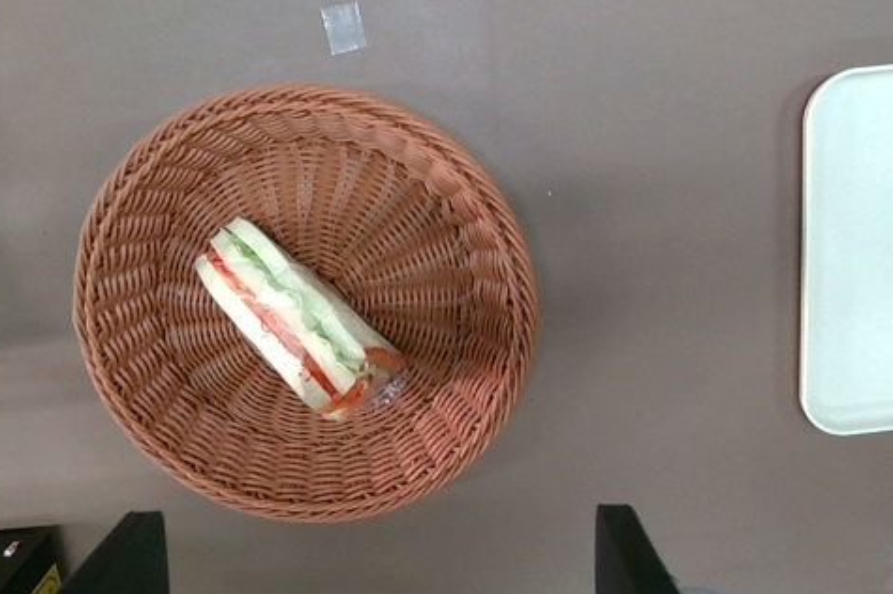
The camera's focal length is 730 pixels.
You're looking through the wrist camera. How would you move to aim straight at the small tape scrap?
Answer:
Left by 4.1 cm, then up by 14.8 cm.
Is the gripper more to the left than the round reddish-brown basket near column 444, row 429 is? Return a boolean.
Answer:
True
Figure out whether the sandwich lies left or right of the hand.
Answer:
Left.
What forward distance along the approach axis separates the fingertips from the sandwich?
Answer:
26.5 cm.
